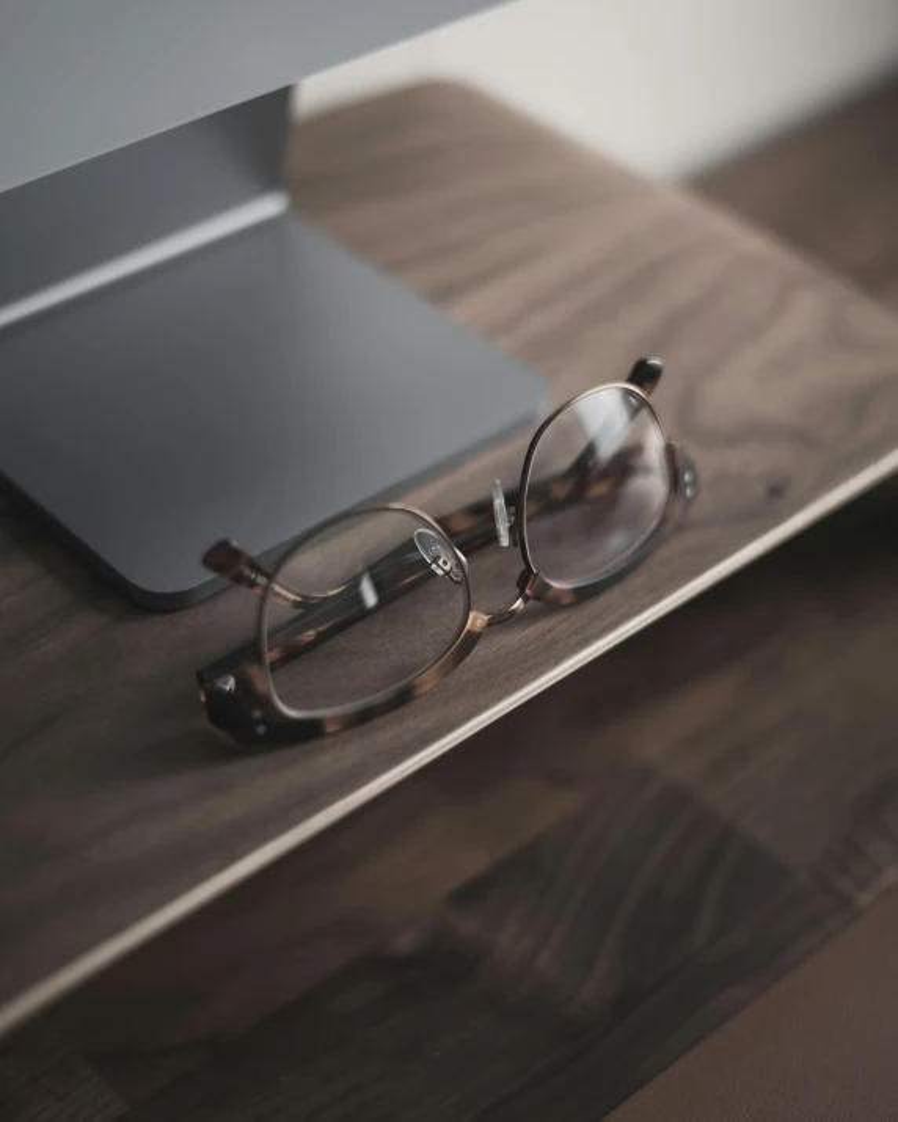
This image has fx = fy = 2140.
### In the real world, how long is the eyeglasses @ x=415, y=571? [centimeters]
12.6 cm

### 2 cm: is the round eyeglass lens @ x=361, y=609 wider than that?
yes

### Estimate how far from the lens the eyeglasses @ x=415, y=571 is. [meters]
0.506 m

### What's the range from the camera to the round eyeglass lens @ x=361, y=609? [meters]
0.500 m

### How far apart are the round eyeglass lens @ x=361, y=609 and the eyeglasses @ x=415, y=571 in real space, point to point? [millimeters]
16 mm

